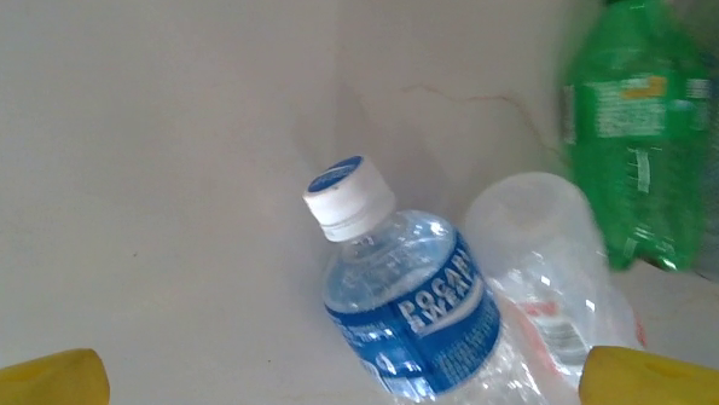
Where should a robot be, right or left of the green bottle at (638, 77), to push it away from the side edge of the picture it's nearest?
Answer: Right.
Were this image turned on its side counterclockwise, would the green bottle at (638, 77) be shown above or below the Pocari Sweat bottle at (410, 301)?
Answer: Above.
